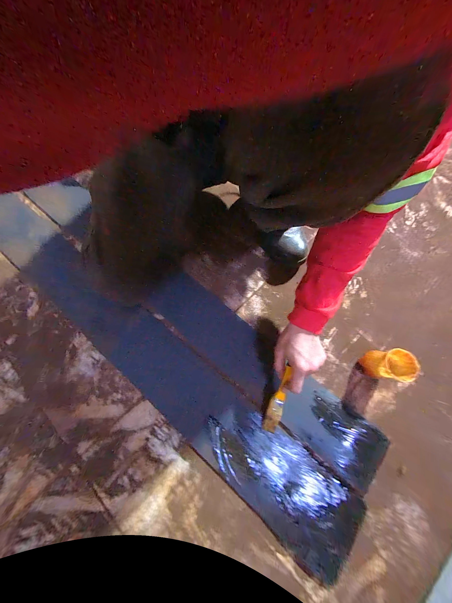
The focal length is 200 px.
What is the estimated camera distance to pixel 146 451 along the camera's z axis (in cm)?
38.3

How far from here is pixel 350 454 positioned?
15.22 inches

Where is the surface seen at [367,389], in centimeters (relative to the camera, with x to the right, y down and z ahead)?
(30.7, 19.2, 43.5)

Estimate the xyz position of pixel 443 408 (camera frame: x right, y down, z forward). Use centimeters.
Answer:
(46.0, 22.7, 42.3)

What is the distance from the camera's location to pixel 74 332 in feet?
1.452

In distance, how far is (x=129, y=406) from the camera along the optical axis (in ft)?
1.327

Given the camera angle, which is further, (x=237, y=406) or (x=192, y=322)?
(x=192, y=322)

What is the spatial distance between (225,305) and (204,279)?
0.083 metres

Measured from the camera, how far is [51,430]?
0.390 meters

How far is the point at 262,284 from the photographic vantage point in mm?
497

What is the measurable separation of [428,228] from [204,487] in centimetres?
83.8

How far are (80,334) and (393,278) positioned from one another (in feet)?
2.577

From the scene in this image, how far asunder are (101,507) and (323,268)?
574 millimetres

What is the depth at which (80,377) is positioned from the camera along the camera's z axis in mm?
419

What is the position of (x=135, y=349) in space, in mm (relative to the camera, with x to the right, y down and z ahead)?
(-199, 106, 439)

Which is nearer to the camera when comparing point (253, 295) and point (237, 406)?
point (237, 406)

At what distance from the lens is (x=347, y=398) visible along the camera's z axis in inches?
16.77

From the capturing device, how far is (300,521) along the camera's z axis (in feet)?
1.191

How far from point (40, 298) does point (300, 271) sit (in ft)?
2.039

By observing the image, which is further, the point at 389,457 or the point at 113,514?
the point at 389,457

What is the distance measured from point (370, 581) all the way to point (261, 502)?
0.207 metres
